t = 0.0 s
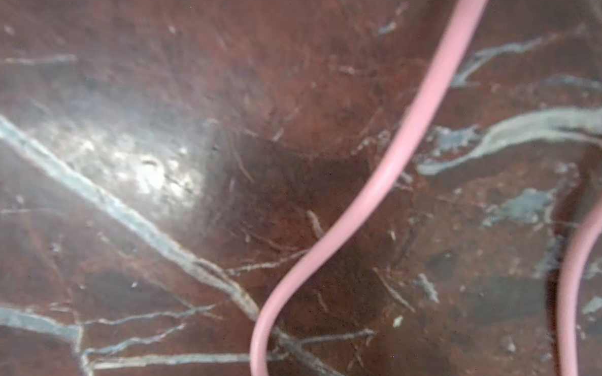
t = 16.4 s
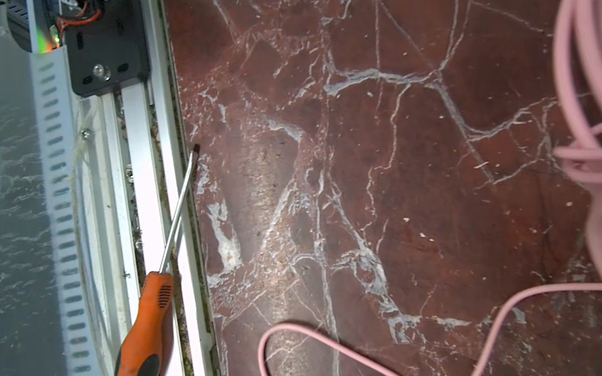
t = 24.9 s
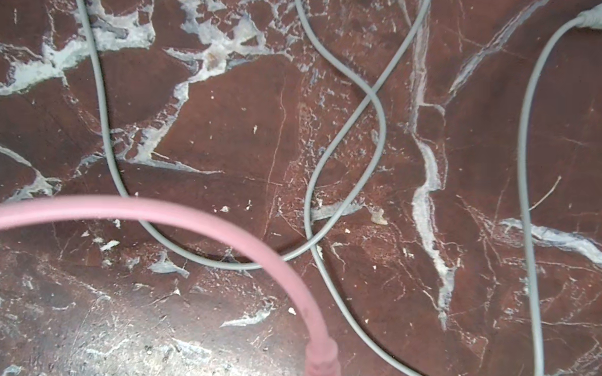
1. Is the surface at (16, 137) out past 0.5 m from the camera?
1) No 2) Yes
1
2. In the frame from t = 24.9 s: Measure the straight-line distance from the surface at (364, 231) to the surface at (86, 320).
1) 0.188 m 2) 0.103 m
1
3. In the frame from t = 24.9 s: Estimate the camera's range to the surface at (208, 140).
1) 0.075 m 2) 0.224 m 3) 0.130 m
2
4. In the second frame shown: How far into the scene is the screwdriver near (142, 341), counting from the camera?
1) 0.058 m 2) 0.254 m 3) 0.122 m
2
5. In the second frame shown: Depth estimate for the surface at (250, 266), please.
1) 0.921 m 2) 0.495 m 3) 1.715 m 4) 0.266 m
4
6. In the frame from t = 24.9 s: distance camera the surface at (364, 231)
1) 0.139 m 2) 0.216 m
2
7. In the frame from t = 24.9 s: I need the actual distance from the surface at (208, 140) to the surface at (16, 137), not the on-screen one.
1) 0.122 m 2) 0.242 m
1
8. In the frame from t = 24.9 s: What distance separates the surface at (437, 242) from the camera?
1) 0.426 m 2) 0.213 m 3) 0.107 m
2
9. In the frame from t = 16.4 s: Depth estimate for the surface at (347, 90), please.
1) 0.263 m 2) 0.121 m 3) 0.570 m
1
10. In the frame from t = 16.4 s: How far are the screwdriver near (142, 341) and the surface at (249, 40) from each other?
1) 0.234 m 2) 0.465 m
1
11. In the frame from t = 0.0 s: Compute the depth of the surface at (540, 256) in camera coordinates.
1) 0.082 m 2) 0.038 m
1
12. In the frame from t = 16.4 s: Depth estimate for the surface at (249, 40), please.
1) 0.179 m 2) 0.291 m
2
